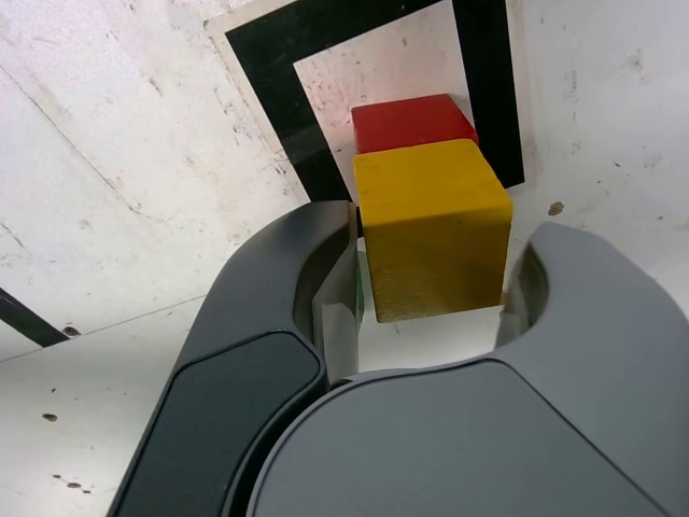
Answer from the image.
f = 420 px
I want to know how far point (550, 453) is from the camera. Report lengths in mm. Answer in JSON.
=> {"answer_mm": 52}
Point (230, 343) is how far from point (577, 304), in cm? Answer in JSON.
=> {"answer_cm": 6.1}
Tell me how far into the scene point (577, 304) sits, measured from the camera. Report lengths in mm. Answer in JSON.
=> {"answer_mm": 73}
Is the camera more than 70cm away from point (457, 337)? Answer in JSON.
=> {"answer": false}
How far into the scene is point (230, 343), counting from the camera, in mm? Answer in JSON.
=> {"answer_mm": 75}
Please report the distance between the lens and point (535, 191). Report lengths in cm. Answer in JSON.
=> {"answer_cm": 20.1}
